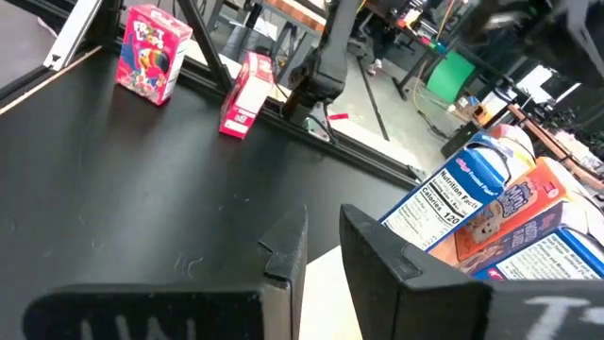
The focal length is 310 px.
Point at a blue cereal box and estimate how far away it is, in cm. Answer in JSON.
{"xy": [464, 185], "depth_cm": 20.0}
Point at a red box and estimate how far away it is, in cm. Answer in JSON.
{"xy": [246, 98], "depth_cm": 47.0}
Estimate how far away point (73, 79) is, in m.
0.428
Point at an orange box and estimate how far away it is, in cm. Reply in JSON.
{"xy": [545, 185], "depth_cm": 28.8}
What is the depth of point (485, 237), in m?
0.312
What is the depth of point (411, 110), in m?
4.146
